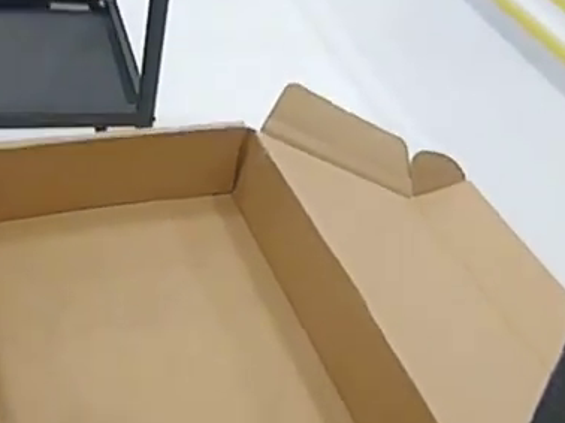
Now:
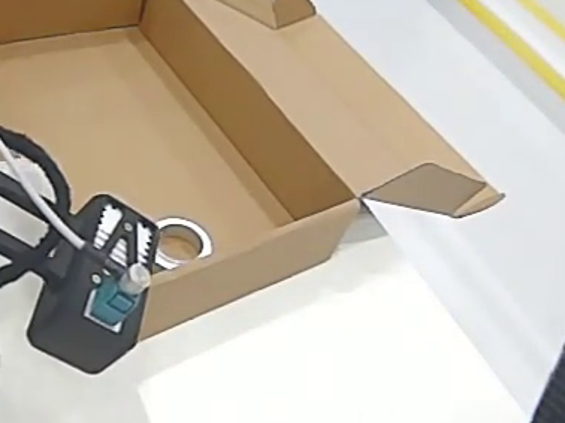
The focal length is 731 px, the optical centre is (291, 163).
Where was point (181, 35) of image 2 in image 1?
[275, 211]
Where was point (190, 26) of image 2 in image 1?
[284, 202]
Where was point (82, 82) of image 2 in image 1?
[146, 266]
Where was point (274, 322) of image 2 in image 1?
out of view
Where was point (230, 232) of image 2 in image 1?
out of view
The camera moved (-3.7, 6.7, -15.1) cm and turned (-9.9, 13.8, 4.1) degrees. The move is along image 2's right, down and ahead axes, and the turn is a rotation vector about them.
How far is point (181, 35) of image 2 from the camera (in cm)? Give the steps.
In image 1: (275, 211)
Lens distortion: small
With the camera's turn undone = (275, 211) rotated by (9.9, -13.8, -4.1) degrees = (93, 91)
Parallax in x = 93 − 181 = -88 px
Pixels from centre = 93 − 291 = -198 px
Depth = (focal length × move right − pixels from centre × move ahead) ÷ parallax = (731 × (-3.7) − (-198) × (-15.1)) ÷ (-88) = (-2704.7 − 2989.8) ÷ (-88) = -5694.5 ÷ (-88) = 64.7 cm
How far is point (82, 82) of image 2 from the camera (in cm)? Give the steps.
In image 1: (146, 266)
Lens distortion: small
With the camera's turn undone = (146, 266) rotated by (9.9, -13.8, -4.1) degrees = (-44, 159)
Parallax in x = -44 − 82 = -126 px
Pixels from centre = -44 − 291 = -335 px
Depth = (focal length × move right − pixels from centre × move ahead) ÷ parallax = (731 × (-3.7) − (-335) × (-15.1)) ÷ (-126) = (-2704.7 − 5058.5) ÷ (-126) = -7763.2 ÷ (-126) = 61.6 cm
